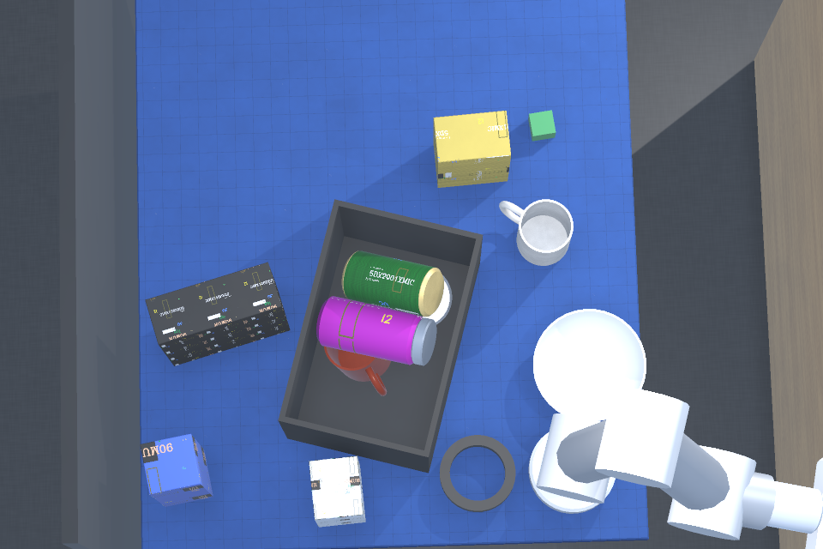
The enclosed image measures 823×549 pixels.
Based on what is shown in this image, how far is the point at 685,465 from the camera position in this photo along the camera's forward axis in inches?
120.44

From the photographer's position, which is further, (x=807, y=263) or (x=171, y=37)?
(x=807, y=263)

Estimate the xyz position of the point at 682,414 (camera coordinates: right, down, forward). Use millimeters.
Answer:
(313, 162, 3010)

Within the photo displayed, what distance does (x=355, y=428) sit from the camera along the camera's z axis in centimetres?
358.0

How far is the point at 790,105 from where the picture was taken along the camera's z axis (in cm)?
411.7

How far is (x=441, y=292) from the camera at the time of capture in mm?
3419

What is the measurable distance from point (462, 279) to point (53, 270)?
111.5cm

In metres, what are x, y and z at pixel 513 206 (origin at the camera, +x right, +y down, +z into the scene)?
(0.139, -0.093, 3.543)

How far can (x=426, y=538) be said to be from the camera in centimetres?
355.7

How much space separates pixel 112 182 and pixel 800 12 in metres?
1.10

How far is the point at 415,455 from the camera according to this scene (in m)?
3.37

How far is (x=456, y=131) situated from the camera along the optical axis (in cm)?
347.8

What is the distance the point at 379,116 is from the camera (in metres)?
3.66

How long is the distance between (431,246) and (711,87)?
1.15 metres

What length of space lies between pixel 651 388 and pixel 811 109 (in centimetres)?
72.6

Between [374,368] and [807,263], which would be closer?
[374,368]
